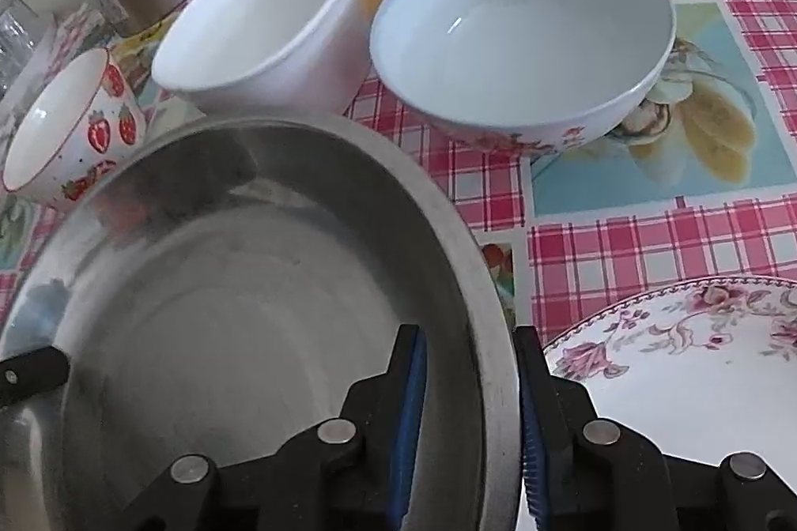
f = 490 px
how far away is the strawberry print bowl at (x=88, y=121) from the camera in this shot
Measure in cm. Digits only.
21.0
